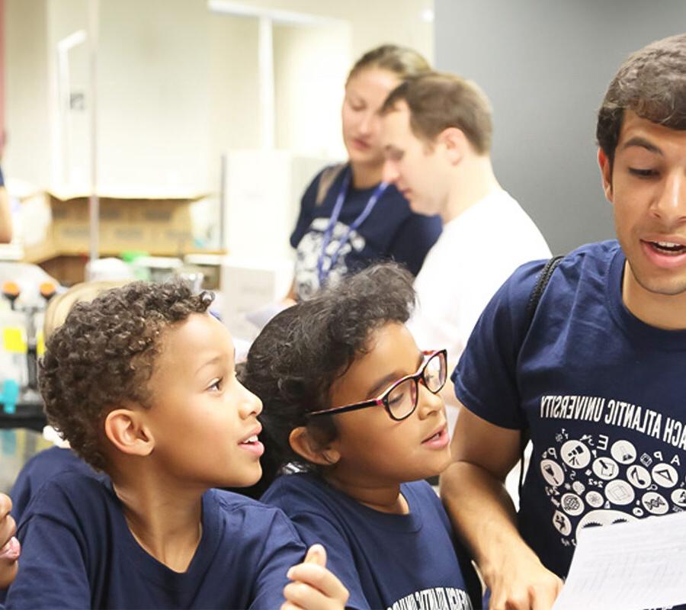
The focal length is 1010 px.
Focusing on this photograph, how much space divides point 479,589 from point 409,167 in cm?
105

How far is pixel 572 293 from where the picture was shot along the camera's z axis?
1.31 metres

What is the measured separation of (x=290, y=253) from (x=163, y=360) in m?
4.62

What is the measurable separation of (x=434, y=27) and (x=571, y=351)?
1212 millimetres

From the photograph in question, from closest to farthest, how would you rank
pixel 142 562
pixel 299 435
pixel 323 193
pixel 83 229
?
1. pixel 142 562
2. pixel 299 435
3. pixel 323 193
4. pixel 83 229

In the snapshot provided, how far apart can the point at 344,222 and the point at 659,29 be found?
1.05 m

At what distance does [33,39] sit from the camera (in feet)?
23.1

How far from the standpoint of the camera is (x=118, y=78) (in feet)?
22.7

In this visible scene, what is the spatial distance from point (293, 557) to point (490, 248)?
0.88 meters

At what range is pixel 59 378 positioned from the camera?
3.90ft

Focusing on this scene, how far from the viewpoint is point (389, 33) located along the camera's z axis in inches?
252

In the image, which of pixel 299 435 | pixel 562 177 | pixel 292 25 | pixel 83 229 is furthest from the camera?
pixel 292 25

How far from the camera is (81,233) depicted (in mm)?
4117

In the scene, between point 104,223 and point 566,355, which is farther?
point 104,223

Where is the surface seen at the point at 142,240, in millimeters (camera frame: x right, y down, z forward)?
(-875, -282, 4430)

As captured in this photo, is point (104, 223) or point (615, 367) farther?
point (104, 223)

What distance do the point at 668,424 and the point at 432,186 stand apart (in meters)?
1.06

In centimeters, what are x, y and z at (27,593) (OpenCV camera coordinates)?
(-33, 30, 106)

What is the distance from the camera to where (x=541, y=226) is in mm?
1979

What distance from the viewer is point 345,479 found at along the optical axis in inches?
53.2

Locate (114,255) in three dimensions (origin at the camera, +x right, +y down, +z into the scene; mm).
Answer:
(-986, -212, 4379)

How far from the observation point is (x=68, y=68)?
22.1 feet
